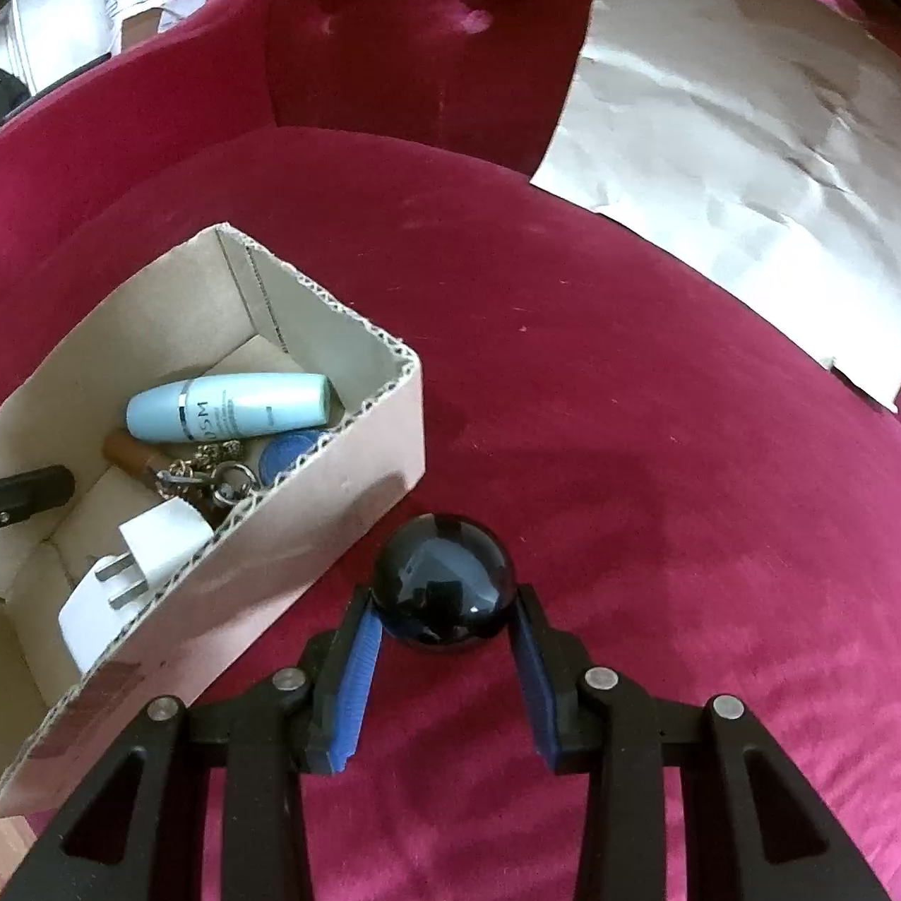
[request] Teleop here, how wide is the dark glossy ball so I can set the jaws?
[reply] 3.4 cm
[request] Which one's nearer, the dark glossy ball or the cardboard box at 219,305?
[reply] The dark glossy ball
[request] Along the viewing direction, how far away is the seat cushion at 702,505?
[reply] 15.8 cm
